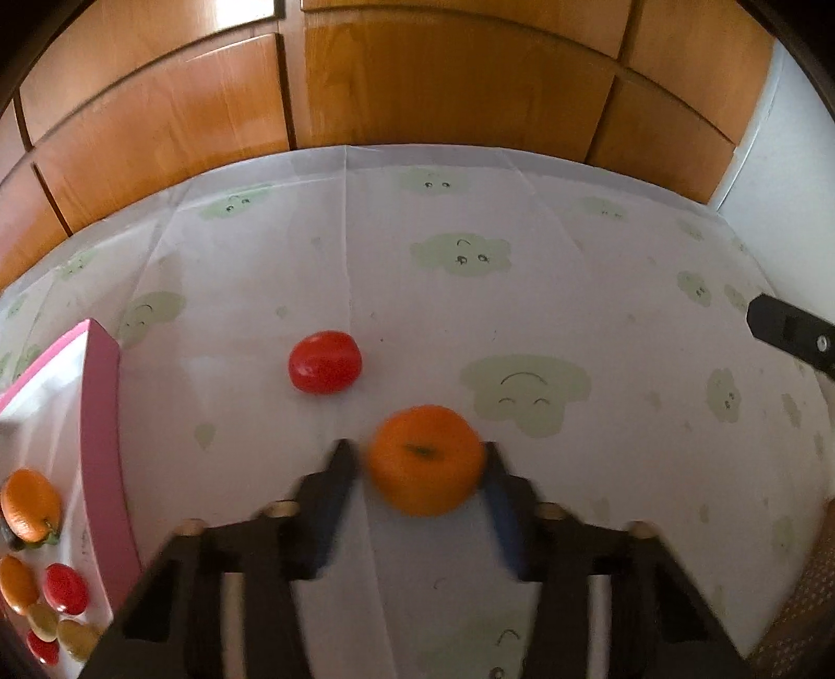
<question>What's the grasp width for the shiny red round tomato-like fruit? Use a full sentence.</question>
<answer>The breadth of the shiny red round tomato-like fruit is about 3.1 centimeters.</answer>
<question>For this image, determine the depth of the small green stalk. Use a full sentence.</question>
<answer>The camera is separated from the small green stalk by 9.9 centimeters.</answer>
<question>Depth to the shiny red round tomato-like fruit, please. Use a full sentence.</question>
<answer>The distance between the camera and the shiny red round tomato-like fruit comes out to 12.4 centimeters.</answer>
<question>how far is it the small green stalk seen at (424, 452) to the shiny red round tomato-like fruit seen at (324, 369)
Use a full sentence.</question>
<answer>From the small green stalk to the shiny red round tomato-like fruit it is 5.3 centimeters.</answer>
